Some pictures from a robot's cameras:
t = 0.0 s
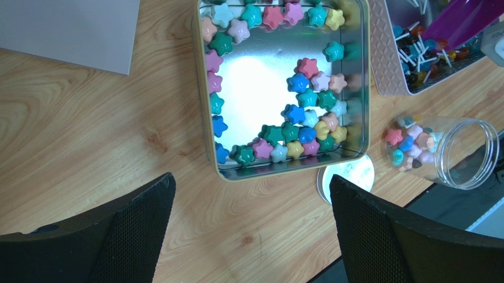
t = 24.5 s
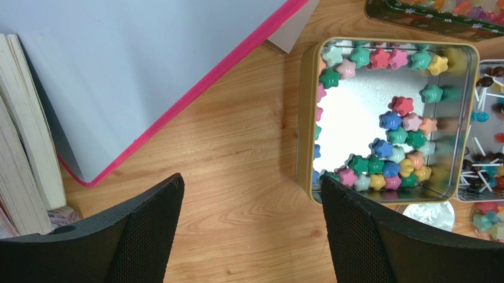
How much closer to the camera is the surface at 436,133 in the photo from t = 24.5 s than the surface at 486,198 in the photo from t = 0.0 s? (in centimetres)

11.9

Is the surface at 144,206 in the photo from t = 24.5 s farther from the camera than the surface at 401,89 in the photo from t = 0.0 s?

Nope.

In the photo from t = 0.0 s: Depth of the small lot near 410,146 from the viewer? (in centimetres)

35.8

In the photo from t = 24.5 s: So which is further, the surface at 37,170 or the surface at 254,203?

surface at 254,203

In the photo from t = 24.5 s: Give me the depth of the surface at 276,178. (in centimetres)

34.7

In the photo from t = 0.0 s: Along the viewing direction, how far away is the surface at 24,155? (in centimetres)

25.9

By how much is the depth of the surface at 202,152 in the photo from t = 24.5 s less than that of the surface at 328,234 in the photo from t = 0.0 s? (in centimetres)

5.2

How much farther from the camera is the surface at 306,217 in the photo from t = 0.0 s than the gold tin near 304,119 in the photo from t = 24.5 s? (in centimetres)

5.3

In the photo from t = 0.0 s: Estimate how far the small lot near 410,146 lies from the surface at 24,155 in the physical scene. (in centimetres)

44.7

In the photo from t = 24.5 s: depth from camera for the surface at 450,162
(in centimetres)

32.5

